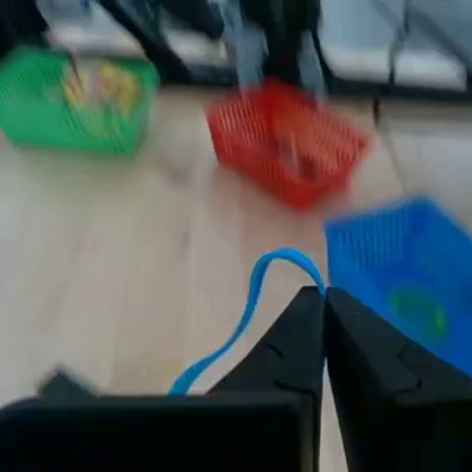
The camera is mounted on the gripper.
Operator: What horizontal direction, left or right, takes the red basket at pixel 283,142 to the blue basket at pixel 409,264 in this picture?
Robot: Right
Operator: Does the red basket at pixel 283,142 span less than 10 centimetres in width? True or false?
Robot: False
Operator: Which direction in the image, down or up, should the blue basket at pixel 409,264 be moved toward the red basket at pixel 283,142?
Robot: Up
